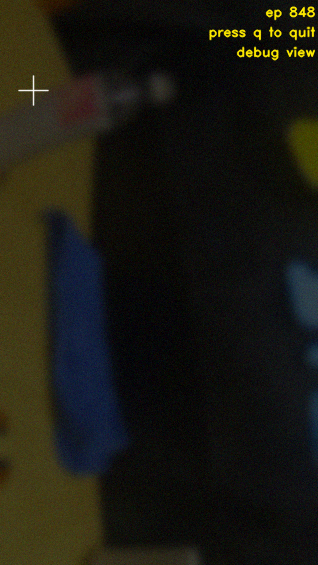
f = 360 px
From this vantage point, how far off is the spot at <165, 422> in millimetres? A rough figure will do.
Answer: 478
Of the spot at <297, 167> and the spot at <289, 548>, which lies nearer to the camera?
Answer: spot at <289, 548>
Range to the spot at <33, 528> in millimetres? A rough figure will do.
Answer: 250
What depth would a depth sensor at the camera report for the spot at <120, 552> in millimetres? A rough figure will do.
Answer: 352
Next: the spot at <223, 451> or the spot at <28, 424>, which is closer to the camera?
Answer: spot at <28, 424>
